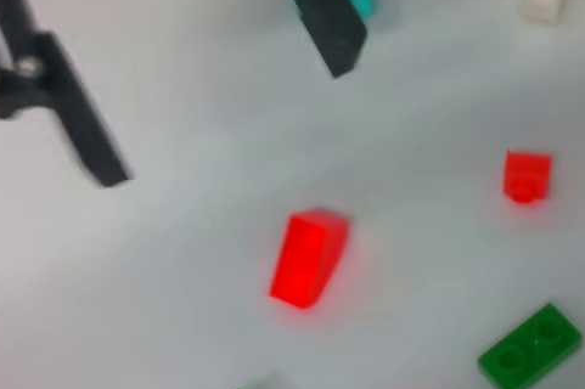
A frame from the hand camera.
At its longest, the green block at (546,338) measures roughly three centimetres.
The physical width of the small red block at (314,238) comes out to two centimetres.
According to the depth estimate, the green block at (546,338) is twenty-four centimetres from the camera.
